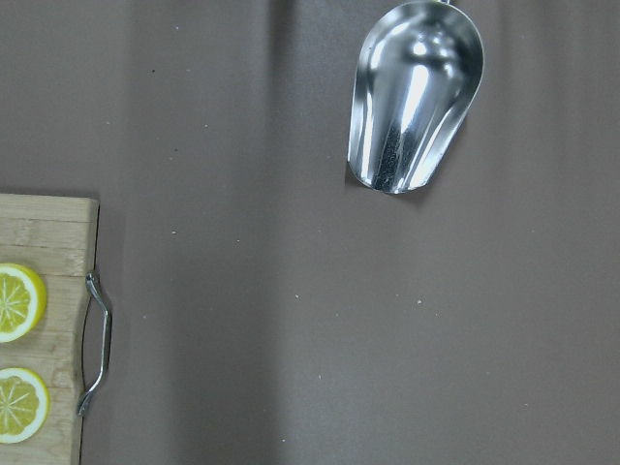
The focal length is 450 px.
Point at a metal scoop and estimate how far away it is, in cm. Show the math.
Location: (416, 92)
Opposite edges: (355, 76), (467, 113)
Size in pixels = √((467 - 355)² + (113 - 76)²) = 118 px
Real size ≈ 9.4 cm
Distance from the camera = focal length × real size / size in pixels = 450 × 9.4 / 118 = 35.8 cm
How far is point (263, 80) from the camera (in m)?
0.389
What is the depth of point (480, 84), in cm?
38.4
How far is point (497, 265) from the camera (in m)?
0.376
